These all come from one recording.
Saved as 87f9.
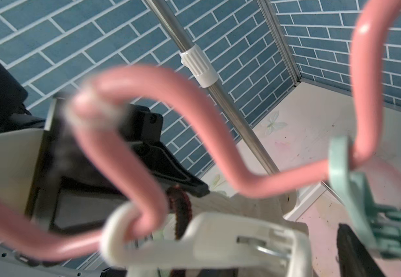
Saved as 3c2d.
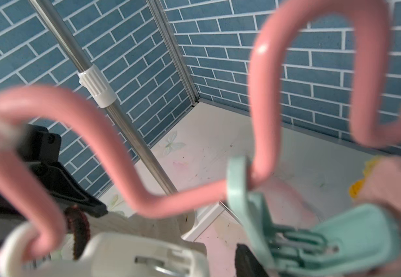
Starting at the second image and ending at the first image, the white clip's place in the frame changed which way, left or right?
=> right
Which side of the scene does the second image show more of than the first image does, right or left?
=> right
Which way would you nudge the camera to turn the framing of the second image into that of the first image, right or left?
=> left
